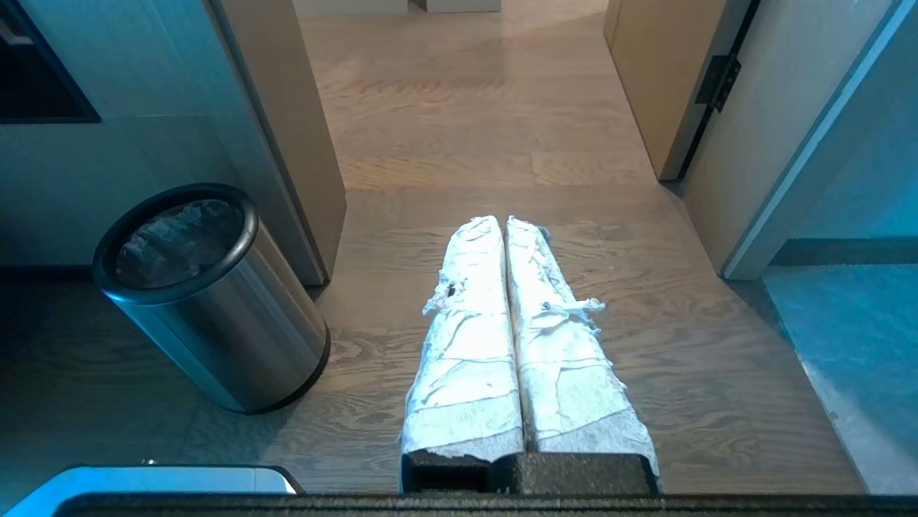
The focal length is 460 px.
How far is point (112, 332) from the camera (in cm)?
90.3
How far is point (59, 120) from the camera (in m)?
0.667
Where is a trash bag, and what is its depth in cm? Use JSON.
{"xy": [176, 240], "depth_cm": 69.0}
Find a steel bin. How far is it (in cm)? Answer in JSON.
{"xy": [223, 337], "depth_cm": 63.0}
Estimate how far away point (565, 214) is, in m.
1.075
